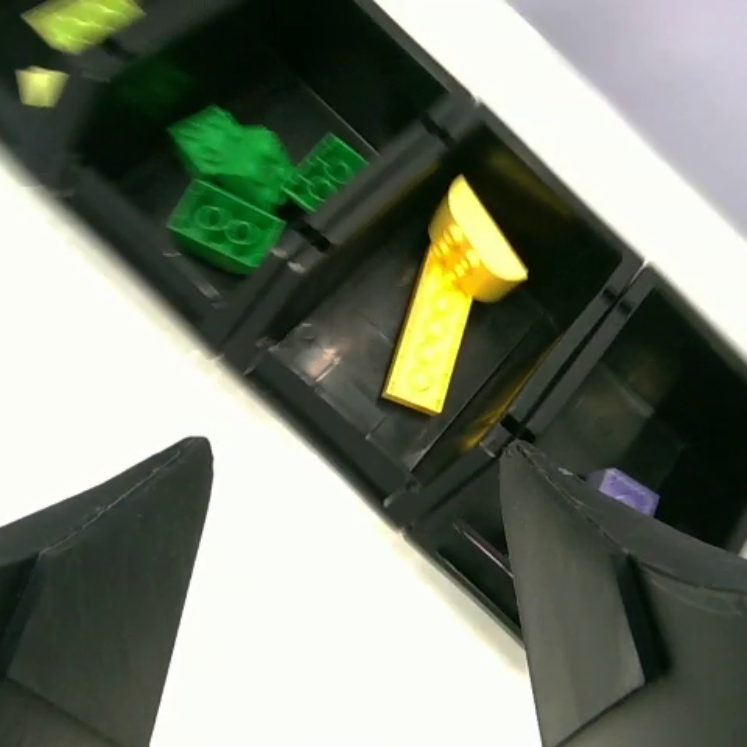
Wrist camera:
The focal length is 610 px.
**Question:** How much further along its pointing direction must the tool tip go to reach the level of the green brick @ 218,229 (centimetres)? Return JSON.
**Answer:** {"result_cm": 16.7}

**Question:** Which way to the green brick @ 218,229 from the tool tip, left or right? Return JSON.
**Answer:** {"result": "left"}

